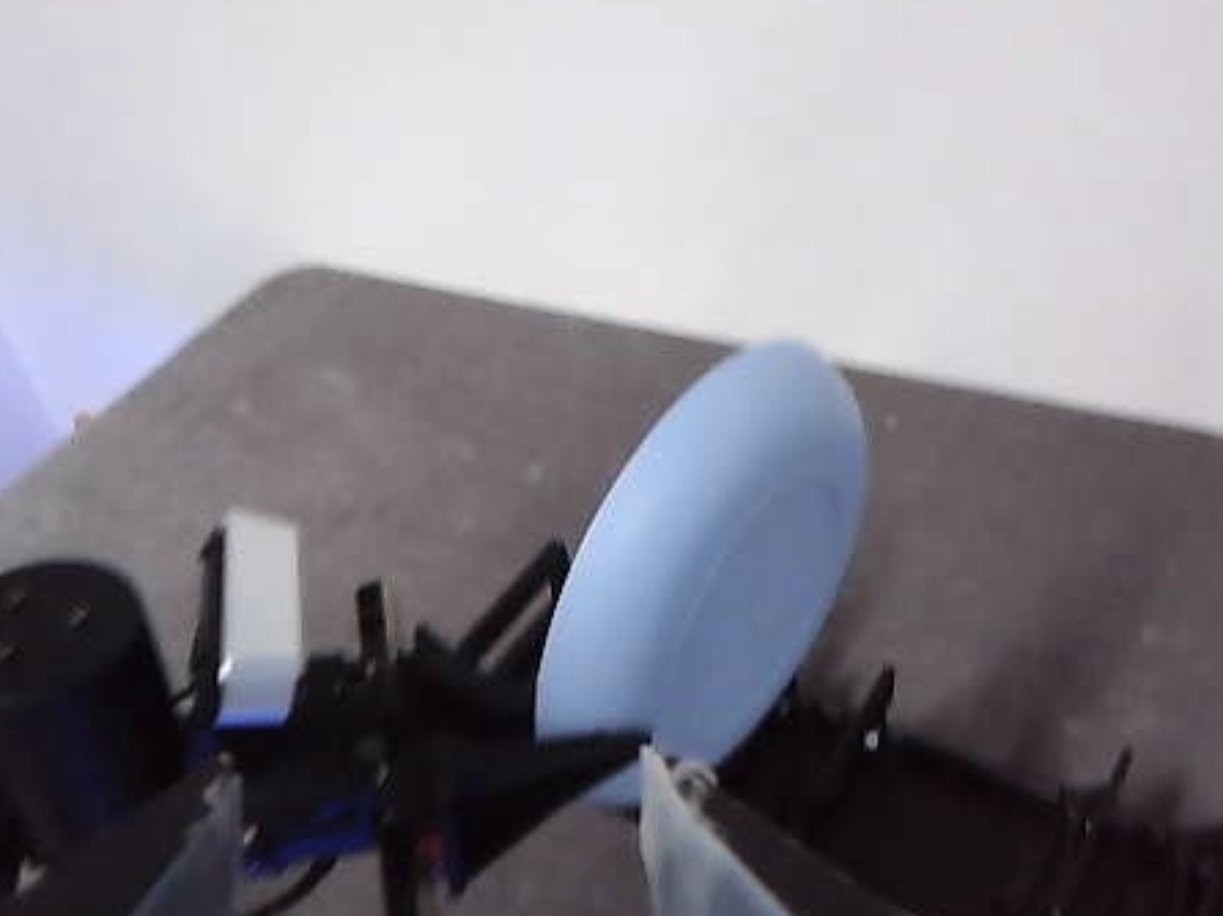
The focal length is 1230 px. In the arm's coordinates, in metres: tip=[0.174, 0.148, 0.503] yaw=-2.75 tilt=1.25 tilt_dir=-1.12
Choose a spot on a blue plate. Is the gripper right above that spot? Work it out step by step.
Blue plate: at (719, 558)
Spot straight below the gripper: below the picture
Error right in the picture ≈ 0.059 m
Error up in the picture ≈ 0.241 m
Picture right, in the arm's axes = (cos(yaw), sin(yaw)) = (cos(-2.75), sin(-2.75)) = (-0.924, -0.382)
Picture up, in the arm's axes = (-sin(yaw), cos(yaw)) = (0.382, -0.924)
Move = error right × picture right + error up × picture up = 0.059 × (-0.924, -0.382) + 0.241 × (0.382, -0.924) = (0.038, -0.245) m
New position = tip + move = (0.174, 0.148) + (0.038, -0.245) = (0.212, -0.097) m
Distance to move = √(0.038² + (-0.245)²) = 0.248 m
Lined up (within 0.02 m)? 0.248 ≥ 0.02, so no
